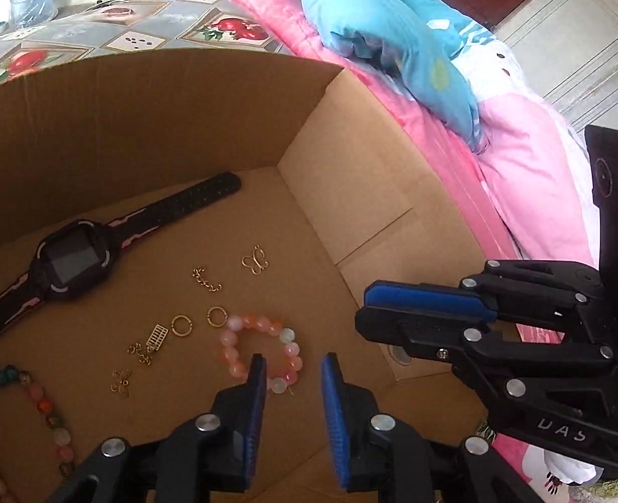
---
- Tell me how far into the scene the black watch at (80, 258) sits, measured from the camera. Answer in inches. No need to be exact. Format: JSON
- {"answer_in": 5}
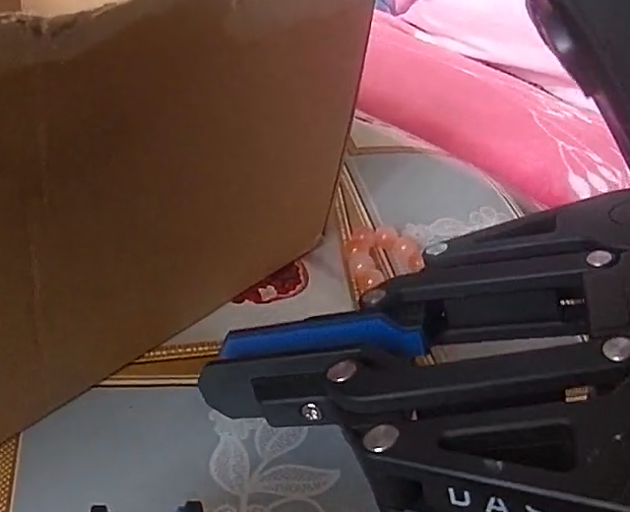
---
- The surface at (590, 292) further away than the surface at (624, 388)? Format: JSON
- {"answer": true}
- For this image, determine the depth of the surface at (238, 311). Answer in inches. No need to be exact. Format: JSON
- {"answer_in": 8}
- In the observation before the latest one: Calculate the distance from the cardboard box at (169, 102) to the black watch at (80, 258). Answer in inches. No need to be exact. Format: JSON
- {"answer_in": 4}
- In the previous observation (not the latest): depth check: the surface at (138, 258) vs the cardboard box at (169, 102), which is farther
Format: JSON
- {"answer": "surface at (138, 258)"}
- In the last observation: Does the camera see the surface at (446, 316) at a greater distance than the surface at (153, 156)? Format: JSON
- {"answer": true}
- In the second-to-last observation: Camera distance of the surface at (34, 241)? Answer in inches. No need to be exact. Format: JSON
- {"answer_in": 5}
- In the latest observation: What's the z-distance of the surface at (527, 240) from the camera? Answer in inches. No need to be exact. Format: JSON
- {"answer_in": 6}
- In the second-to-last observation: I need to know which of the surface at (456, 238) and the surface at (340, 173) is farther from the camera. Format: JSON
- {"answer": "surface at (340, 173)"}
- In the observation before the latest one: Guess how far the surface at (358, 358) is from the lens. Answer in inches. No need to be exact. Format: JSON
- {"answer_in": 9}
